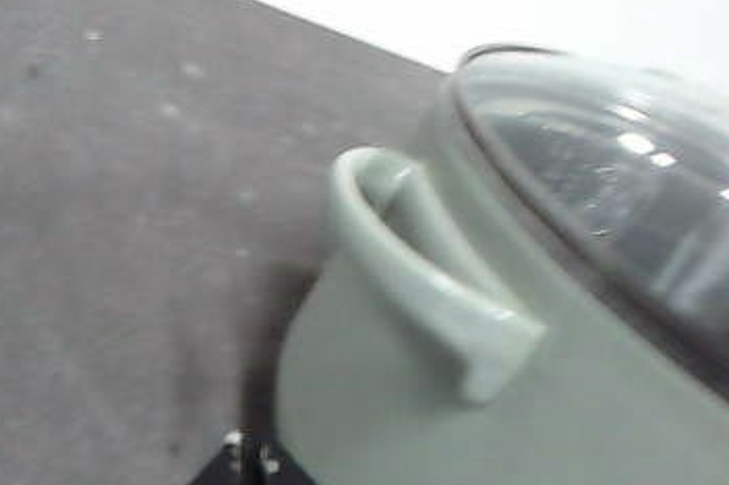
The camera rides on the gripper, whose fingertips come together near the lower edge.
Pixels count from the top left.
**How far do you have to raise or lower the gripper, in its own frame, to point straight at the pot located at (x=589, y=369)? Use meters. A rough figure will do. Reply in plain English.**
Move the gripper 0.02 m down.

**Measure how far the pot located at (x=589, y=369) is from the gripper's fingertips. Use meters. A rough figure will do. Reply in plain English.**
Looks like 0.11 m.

